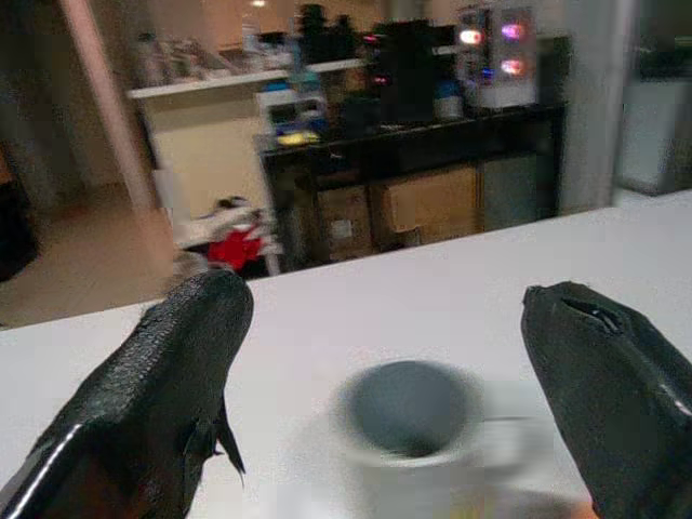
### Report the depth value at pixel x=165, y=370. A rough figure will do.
approx. 6 centimeters

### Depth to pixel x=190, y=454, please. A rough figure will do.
approx. 7 centimeters

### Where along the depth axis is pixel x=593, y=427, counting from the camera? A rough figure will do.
approx. 8 centimeters

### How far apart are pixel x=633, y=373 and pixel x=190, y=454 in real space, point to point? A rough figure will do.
approx. 7 centimeters

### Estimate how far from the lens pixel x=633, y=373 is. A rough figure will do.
approx. 7 centimeters

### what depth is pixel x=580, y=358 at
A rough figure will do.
approx. 8 centimeters

